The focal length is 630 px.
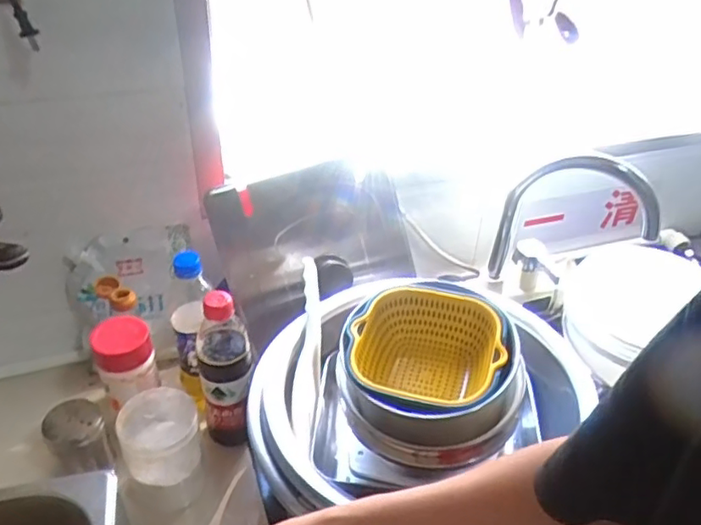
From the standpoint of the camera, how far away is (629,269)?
3.212 ft

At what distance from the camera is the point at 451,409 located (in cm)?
57.1

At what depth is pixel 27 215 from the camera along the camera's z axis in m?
0.780

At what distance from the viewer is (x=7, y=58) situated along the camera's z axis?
2.195 feet

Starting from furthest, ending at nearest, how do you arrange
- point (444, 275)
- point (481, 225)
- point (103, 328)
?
point (444, 275)
point (481, 225)
point (103, 328)

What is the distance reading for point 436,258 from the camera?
1.011 metres

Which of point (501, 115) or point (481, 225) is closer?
point (501, 115)

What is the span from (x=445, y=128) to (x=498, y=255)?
36.8 centimetres

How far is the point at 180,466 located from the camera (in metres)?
0.682

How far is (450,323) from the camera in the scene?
69.5 centimetres

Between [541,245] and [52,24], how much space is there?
81.8cm

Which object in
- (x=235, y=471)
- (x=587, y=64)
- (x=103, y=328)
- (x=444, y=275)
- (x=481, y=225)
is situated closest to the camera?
(x=587, y=64)

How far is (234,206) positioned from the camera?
782 millimetres

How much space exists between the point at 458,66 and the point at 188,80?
375 mm

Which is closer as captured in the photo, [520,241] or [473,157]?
[473,157]

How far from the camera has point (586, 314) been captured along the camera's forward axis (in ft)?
3.279

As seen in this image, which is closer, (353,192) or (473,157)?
(473,157)

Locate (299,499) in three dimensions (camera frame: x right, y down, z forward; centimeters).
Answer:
(-4.9, 22.6, 59.9)

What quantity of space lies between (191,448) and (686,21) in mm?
722

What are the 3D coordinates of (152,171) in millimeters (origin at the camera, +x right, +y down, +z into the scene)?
(-255, -118, 808)

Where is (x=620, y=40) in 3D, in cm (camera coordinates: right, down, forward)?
(25.6, -21.1, 59.3)

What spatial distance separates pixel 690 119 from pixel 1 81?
0.917 m

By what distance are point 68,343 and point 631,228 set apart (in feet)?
3.159
